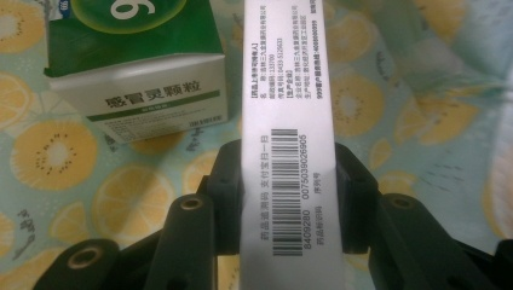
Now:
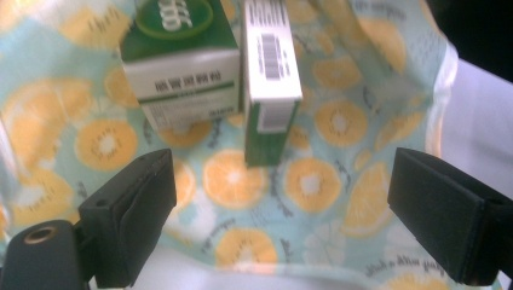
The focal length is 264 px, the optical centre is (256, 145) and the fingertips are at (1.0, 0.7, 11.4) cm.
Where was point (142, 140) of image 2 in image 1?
[103, 148]
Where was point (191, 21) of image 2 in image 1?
[154, 3]
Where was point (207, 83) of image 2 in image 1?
[181, 95]
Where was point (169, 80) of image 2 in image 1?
[126, 96]
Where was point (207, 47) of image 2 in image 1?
[178, 54]
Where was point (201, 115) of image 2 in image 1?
[179, 126]
